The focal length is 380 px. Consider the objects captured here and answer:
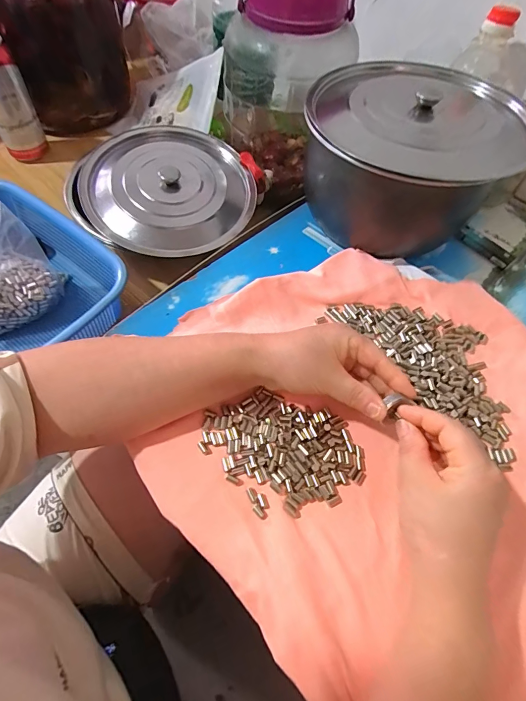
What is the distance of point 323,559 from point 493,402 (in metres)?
0.217

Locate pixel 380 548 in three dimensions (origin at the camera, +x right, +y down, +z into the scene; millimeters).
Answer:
(91, 152, 304)

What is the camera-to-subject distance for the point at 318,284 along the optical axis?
0.420m

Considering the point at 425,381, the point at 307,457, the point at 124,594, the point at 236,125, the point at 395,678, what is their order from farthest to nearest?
the point at 236,125
the point at 124,594
the point at 425,381
the point at 307,457
the point at 395,678

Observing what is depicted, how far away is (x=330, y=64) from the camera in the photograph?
1.510 feet

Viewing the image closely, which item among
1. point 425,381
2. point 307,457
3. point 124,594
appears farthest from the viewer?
point 124,594

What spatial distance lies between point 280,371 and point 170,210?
0.906 ft

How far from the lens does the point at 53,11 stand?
0.495 m

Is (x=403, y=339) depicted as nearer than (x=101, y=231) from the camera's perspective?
Yes

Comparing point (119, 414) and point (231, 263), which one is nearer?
point (119, 414)

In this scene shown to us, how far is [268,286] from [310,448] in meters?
0.175

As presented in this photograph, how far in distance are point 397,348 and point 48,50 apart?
0.734 meters

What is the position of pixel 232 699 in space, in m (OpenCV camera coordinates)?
(-0.052, 0.572, 0.648)

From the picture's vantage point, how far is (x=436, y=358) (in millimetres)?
383

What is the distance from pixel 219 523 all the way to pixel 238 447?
0.060 metres

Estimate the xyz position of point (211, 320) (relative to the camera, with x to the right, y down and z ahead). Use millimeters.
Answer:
(-54, -32, 390)

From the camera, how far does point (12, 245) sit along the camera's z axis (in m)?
0.416

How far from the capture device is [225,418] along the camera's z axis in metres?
0.339

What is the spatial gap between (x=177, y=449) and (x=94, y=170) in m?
0.395

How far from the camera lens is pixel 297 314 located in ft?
1.327

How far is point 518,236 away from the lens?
1.675 feet

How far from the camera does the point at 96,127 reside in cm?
67.7

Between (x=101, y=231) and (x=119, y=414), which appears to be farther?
(x=101, y=231)
